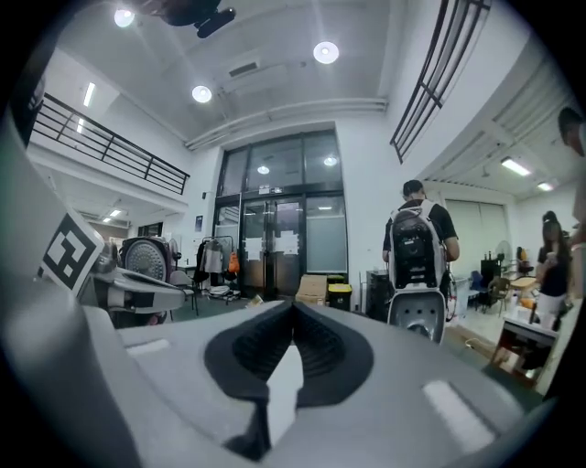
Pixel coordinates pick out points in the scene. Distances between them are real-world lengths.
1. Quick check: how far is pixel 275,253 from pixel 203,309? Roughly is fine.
1.9 m
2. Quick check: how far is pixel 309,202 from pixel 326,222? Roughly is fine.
0.6 m
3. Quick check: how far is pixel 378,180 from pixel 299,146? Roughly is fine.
2.2 m
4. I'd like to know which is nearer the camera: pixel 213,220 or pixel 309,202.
pixel 309,202
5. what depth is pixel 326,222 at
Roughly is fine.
3.0 m
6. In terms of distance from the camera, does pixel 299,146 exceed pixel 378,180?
yep
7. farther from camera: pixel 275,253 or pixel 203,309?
pixel 275,253
